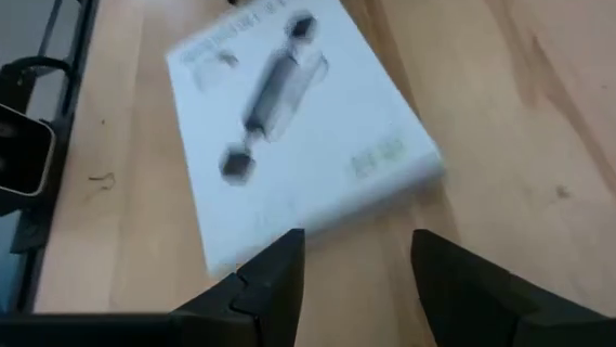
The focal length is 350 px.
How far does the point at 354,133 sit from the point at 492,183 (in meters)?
0.049

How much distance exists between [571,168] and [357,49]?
0.280ft

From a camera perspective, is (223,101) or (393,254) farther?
(223,101)

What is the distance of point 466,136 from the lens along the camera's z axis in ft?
0.406

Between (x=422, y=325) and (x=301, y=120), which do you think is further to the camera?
(x=301, y=120)

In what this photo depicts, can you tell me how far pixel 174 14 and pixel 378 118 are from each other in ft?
0.528

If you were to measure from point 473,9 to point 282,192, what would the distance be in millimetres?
108

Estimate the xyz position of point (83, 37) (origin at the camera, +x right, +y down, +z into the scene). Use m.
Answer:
(-0.152, -0.092, 0.248)

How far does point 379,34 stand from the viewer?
0.509 feet

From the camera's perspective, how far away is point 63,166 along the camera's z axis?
0.647ft

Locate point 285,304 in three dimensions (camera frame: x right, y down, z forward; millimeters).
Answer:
(-5, 29, 77)

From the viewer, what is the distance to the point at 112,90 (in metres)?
0.212

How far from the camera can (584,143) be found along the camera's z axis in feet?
0.356

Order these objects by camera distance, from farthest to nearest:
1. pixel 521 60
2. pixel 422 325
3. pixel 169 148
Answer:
pixel 169 148 → pixel 521 60 → pixel 422 325

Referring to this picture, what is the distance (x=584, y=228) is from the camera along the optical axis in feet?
0.328

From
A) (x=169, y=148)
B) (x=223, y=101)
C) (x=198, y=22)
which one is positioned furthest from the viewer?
(x=198, y=22)

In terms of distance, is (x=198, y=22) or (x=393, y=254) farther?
(x=198, y=22)

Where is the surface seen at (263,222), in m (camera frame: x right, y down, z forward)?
(-0.016, 0.018, 0.127)

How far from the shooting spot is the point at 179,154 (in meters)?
0.172

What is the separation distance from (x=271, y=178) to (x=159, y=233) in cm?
6.4

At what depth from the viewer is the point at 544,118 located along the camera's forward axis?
0.116 metres

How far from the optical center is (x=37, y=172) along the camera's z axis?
0.182 meters

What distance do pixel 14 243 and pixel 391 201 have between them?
19.6cm
